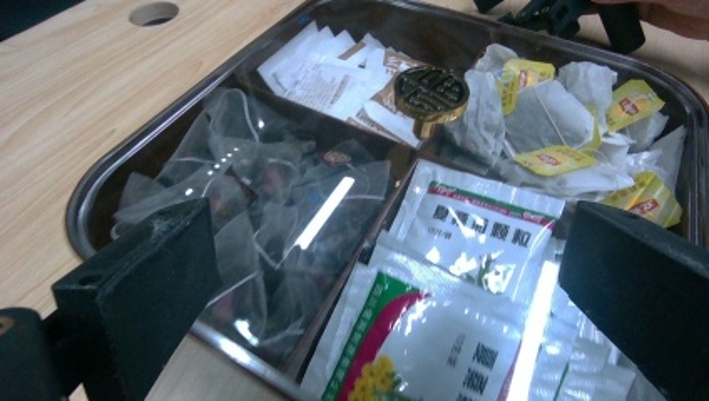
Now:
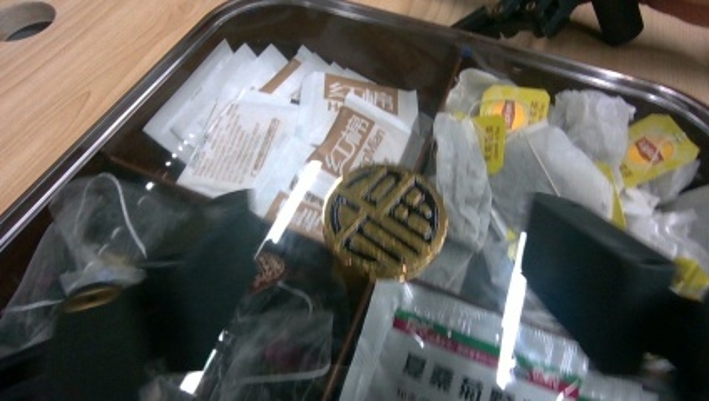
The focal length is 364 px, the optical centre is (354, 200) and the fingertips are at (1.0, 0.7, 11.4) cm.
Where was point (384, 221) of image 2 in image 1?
[430, 92]
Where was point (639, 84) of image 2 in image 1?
[621, 57]
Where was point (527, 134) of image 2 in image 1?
[534, 87]
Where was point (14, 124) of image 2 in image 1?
[149, 78]
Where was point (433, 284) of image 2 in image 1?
[458, 167]
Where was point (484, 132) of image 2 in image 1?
[502, 86]
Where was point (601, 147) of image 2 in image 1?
[589, 98]
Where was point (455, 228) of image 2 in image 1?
[476, 143]
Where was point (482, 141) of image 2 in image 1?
[500, 91]
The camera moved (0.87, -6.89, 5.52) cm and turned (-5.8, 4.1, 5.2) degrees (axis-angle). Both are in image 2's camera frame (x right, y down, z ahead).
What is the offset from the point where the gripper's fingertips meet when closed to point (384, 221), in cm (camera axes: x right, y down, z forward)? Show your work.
Same point in image 1: (430, 92)
Lens distortion: small
Without the rotation = (430, 92) rotated by (5.8, -4.1, -5.2) degrees = (393, 47)
Disparity in y = 47 - 221 = -174 px
Pixels from centre = 47 - 200 = -153 px
Depth = (focal length * move down - pixels from centre * move ahead) / disparity = (364 * (-6.89) - (-153) * 5.52) / (-174) = (-2507.96 - (-844.56)) / (-174) = -1663.4 / (-174) = 9.6 cm
Right of the camera = (x - centre x) * depth / focal length = (384 - 354) * 9.6 / 364 = 0.8 cm
Down from the camera = (y - centre y) * depth / focal length = (221 - 200) * 9.6 / 364 = 0.6 cm
Offset = (right, down, depth) - fingertips = (0.8, 0.6, 9.6) - (1.0, 0.7, 11.4) = (-0.2, -0.1, -1.8) cm
Would closing now pinch that exact spot? yes
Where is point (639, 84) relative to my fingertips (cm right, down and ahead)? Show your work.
Same point in image 1: (621, 57)
Lens distortion: small
Without the rotation = (621, 57) rotated by (5.8, -4.1, -5.2) degrees = (579, -2)
Disparity in y = -2 - 84 = -86 px
Pixels from centre = -2 - 200 = -202 px
Depth = (focal length * move down - pixels from centre * move ahead) / disparity = (364 * (-6.89) - (-202) * 5.52) / (-86) = (-2507.96 - (-1115.04)) / (-86) = -1392.92 / (-86) = 16.2 cm
Right of the camera: about 12.8 cm
Down from the camera: about -5.3 cm
Offset = (right, down, depth) - fingertips = (12.8, -5.3, 16.2) - (1.0, 0.7, 11.4) = (11.8, -6.0, 4.8) cm
Would closing now pinch that exact spot? no
